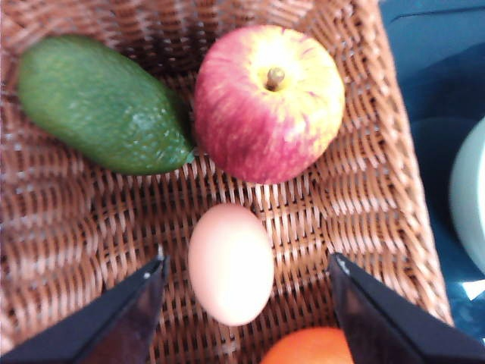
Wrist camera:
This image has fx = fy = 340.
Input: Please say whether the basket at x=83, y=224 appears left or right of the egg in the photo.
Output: left
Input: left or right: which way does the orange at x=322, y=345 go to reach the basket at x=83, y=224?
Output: left
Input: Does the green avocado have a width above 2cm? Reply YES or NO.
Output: YES
